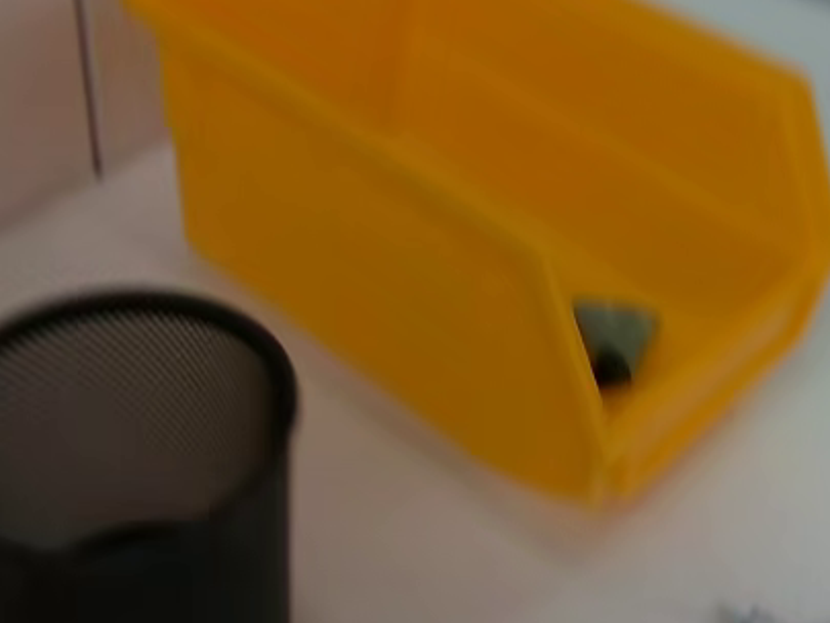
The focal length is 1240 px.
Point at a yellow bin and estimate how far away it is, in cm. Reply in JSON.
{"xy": [445, 138], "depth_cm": 53.9}
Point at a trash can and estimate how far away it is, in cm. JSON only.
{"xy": [121, 421], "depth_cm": 34.1}
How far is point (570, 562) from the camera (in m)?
0.40
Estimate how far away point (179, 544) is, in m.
0.27
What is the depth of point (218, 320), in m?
0.32
